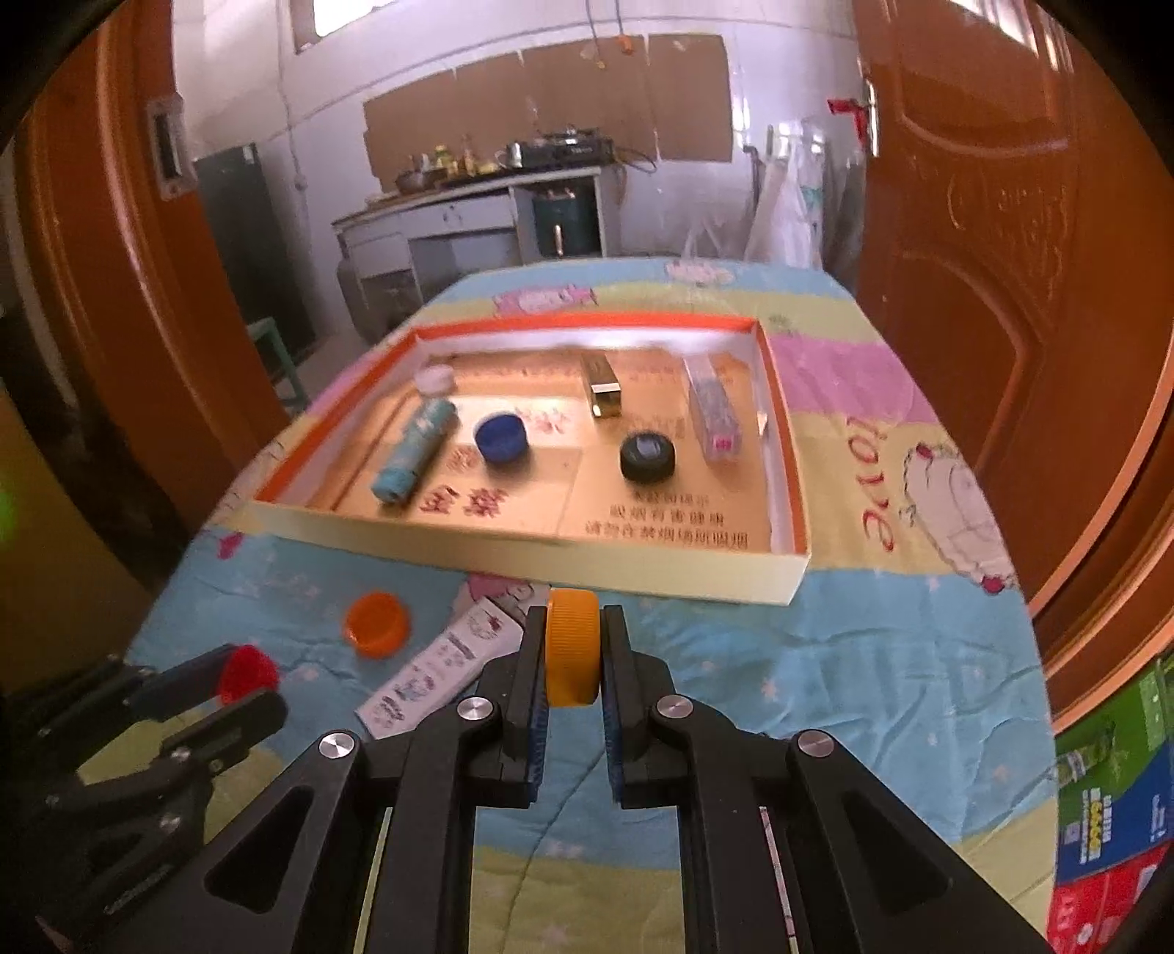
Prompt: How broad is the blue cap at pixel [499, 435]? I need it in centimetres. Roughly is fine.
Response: The blue cap at pixel [499, 435]: about 3 cm.

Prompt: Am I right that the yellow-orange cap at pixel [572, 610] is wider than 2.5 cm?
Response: No.

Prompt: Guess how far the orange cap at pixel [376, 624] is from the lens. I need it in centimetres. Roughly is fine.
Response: The camera is 19 cm from the orange cap at pixel [376, 624].

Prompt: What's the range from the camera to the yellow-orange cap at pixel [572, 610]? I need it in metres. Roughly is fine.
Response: 0.10 m from the camera.

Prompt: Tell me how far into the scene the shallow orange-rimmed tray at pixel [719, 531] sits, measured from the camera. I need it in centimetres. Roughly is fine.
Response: About 21 cm from the camera.

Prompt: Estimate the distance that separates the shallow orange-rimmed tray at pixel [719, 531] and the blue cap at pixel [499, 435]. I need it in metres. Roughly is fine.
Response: approx 0.13 m

